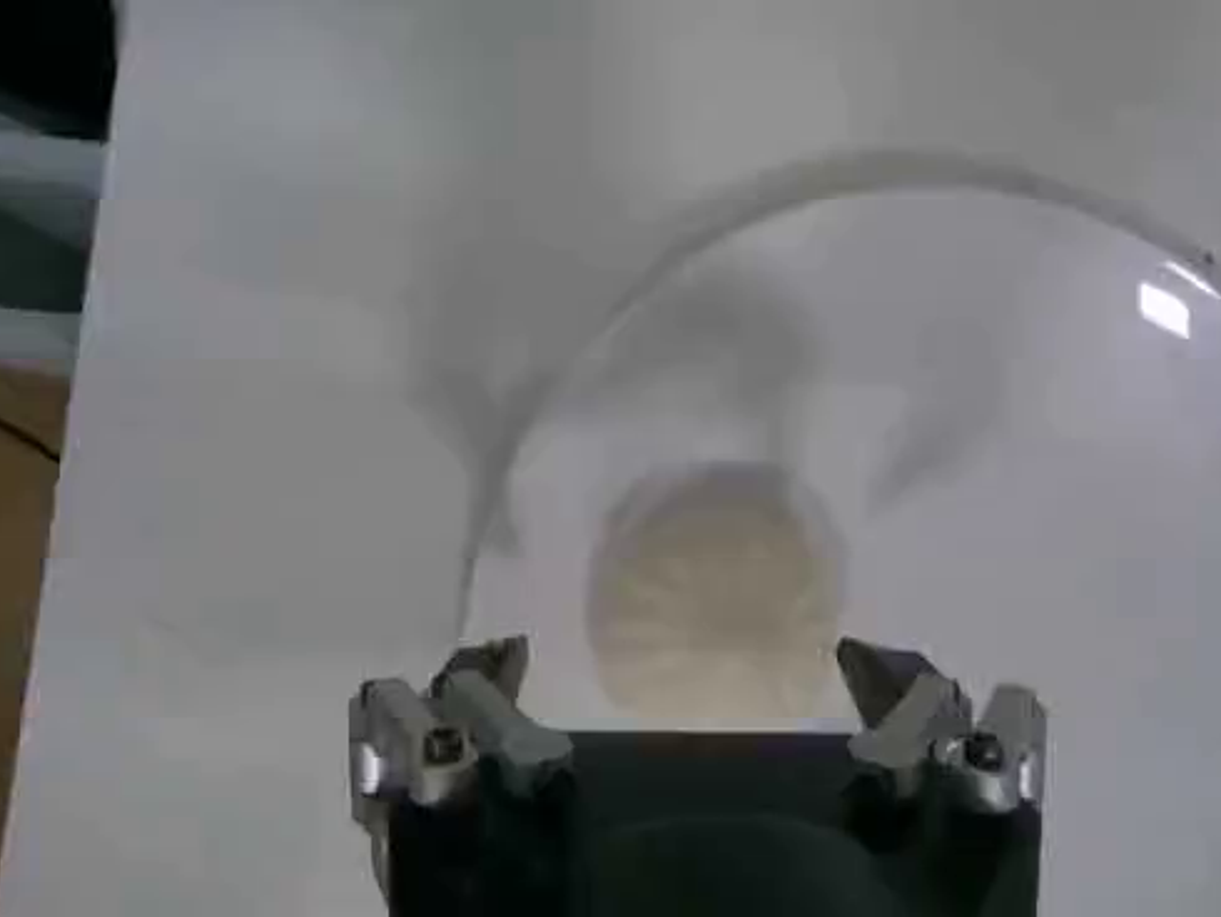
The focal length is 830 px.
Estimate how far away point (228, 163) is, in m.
0.28
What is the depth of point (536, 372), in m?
0.29
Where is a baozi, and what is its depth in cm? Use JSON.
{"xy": [718, 596], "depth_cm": 28.3}
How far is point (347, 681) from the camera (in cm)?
28.1
